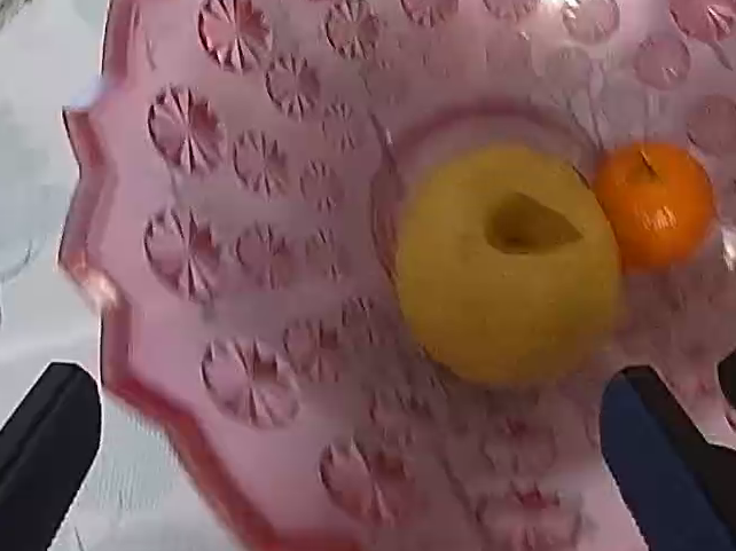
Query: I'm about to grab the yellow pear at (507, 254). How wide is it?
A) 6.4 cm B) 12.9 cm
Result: A) 6.4 cm
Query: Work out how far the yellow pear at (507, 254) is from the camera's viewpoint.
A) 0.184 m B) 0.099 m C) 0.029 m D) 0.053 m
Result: A) 0.184 m
